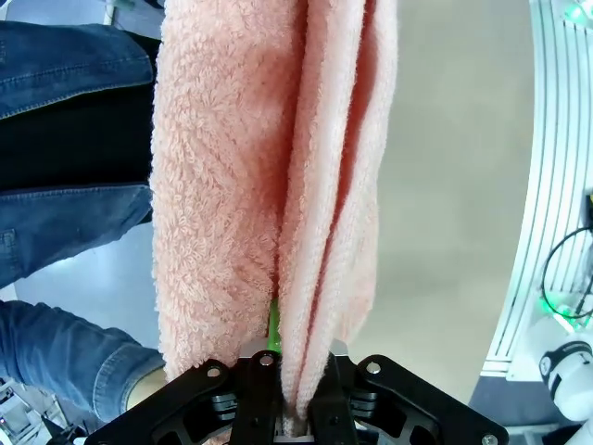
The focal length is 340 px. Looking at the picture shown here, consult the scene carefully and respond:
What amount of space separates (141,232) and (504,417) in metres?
2.445

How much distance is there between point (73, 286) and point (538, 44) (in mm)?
2750

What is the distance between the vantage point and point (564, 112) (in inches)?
19.50

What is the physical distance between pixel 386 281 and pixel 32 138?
0.560 metres

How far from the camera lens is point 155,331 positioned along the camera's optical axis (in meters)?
1.896

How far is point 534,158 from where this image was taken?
54.0 cm

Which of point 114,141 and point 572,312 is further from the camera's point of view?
point 572,312

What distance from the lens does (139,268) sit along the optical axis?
5.940 ft

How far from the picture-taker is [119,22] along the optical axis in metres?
1.482

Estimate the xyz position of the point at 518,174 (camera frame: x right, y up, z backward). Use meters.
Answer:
(0.345, 0.081, -0.438)

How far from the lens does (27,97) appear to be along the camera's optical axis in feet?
0.962

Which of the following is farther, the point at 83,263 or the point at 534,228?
the point at 83,263

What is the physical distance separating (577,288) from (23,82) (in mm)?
1054

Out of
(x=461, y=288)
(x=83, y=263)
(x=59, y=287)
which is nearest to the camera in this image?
(x=461, y=288)

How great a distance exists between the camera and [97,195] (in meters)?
0.436

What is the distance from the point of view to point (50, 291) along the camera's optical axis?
2.183m

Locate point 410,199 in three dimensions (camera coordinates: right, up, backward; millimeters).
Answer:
(177, 42, -495)
